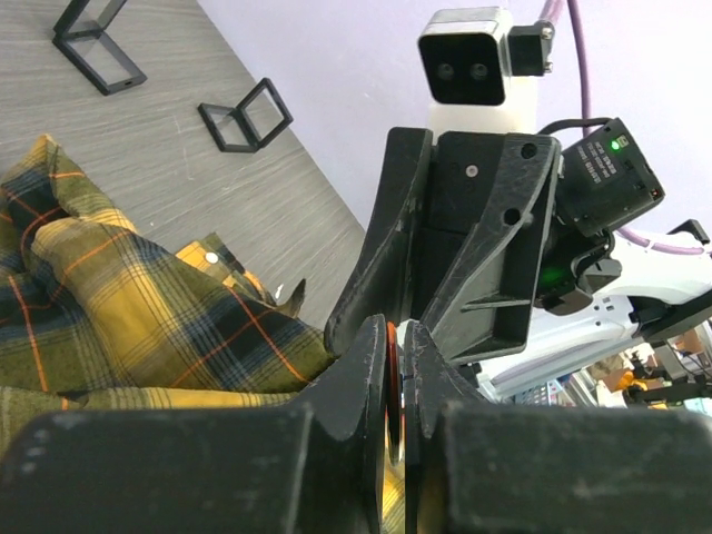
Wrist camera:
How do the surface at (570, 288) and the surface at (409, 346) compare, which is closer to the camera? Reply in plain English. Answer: Checking the surface at (570, 288) against the surface at (409, 346), the one with less depth is the surface at (409, 346).
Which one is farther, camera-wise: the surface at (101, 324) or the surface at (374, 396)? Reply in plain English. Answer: Between the surface at (101, 324) and the surface at (374, 396), the more distant from the lens is the surface at (101, 324).
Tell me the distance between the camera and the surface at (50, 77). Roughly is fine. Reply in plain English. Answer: The surface at (50, 77) appears at a camera distance of 50 cm.
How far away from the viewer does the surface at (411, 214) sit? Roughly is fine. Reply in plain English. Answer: The surface at (411, 214) sits 23 cm from the camera.
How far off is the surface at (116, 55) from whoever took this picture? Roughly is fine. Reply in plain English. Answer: The distance from the camera to the surface at (116, 55) comes out to 58 cm.
